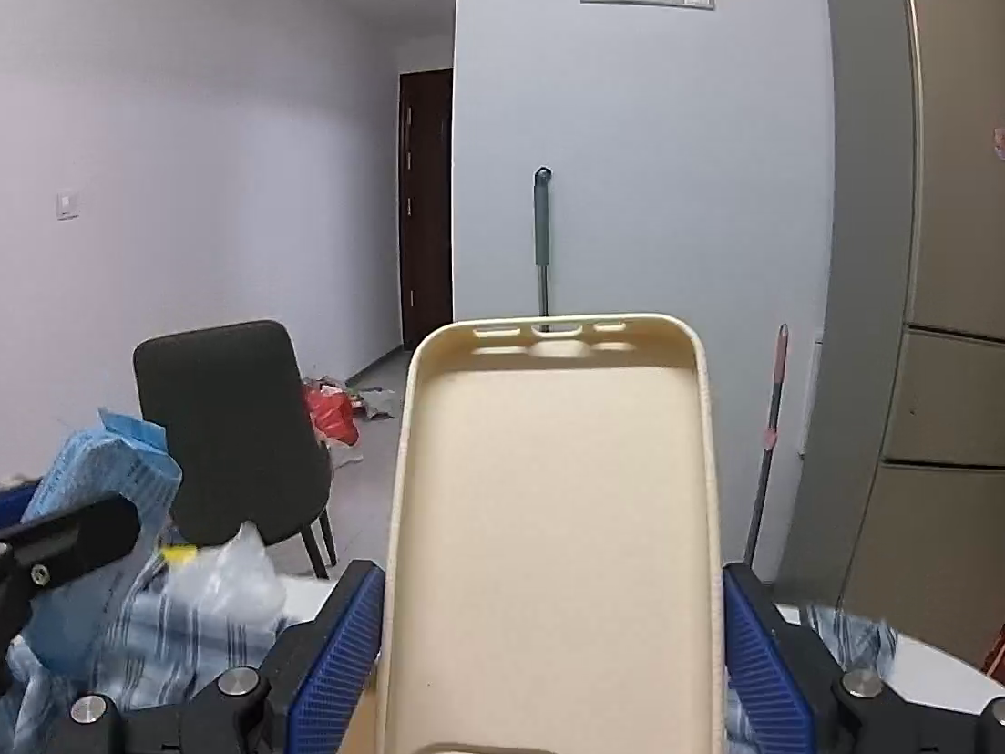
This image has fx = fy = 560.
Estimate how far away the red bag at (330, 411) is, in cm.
261.7
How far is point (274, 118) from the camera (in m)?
2.251
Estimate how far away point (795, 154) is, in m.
1.141
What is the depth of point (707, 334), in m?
1.332
